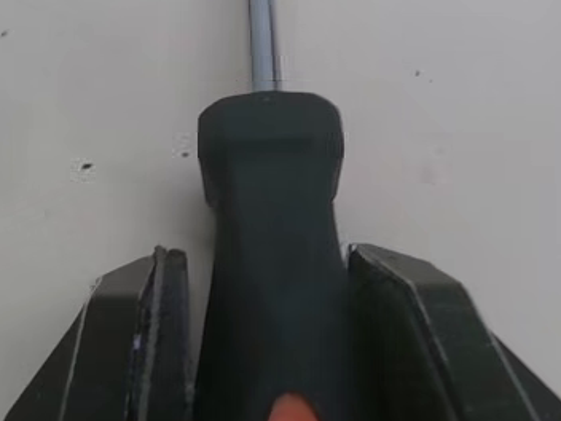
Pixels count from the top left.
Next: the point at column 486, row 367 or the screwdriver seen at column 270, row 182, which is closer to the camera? point at column 486, row 367
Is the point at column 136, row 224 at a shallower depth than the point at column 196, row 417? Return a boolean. false
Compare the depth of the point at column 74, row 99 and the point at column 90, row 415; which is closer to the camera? point at column 90, row 415
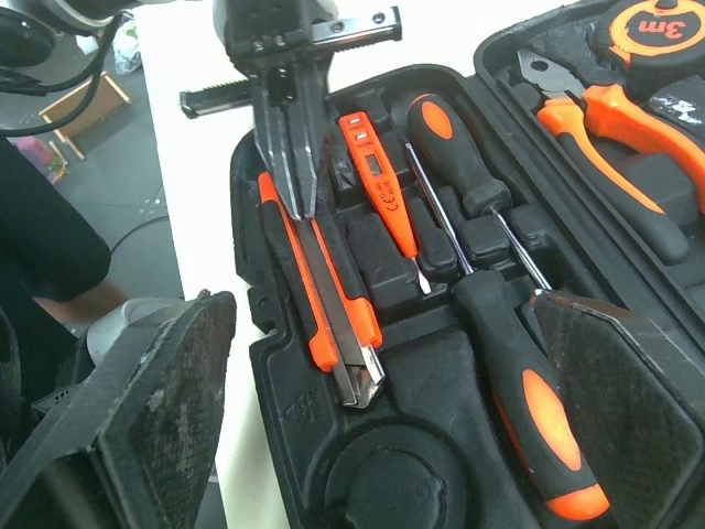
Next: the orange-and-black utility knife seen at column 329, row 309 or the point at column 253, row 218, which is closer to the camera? orange-and-black utility knife seen at column 329, row 309
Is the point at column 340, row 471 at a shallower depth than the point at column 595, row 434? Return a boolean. false
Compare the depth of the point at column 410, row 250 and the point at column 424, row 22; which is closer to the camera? point at column 410, row 250
